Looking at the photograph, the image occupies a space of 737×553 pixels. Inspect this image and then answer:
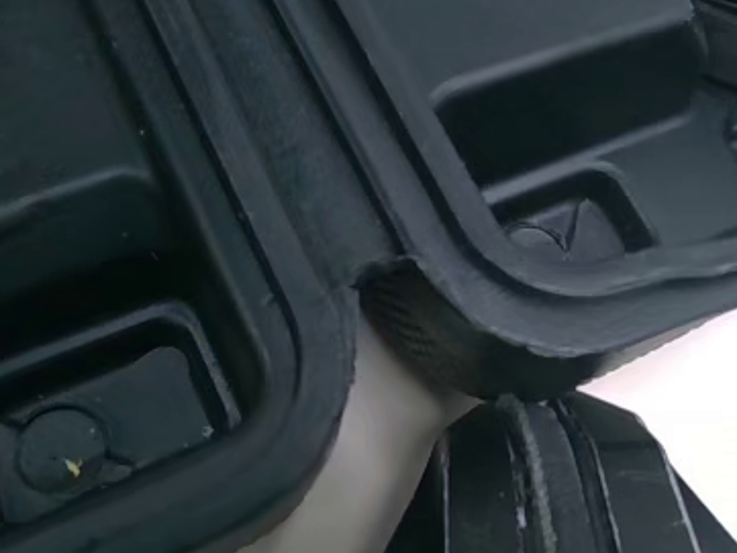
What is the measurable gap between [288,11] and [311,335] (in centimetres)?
3.5

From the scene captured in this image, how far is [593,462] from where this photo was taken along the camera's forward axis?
0.224 ft

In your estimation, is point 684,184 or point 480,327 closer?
point 480,327

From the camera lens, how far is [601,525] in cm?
6.2

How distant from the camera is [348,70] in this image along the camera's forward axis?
81 mm

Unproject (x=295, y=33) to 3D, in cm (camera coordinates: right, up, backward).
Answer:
(-0.7, 2.4, -8.3)

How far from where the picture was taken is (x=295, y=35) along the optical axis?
8.3cm

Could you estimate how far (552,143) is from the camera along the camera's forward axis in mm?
94

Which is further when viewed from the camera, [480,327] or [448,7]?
[448,7]

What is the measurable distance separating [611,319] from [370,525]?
1.43 inches

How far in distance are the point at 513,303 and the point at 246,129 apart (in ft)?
0.098

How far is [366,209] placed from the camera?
2.92 inches

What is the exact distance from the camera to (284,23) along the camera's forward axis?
8.3 cm

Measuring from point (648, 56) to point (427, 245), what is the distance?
0.041 meters

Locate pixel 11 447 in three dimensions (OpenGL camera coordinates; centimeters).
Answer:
(-3.3, -1.6, -7.7)

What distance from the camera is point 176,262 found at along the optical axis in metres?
0.083

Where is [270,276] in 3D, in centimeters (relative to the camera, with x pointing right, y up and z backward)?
(-0.8, 0.0, -7.2)

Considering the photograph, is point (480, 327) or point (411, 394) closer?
point (480, 327)

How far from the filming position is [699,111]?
9.9cm
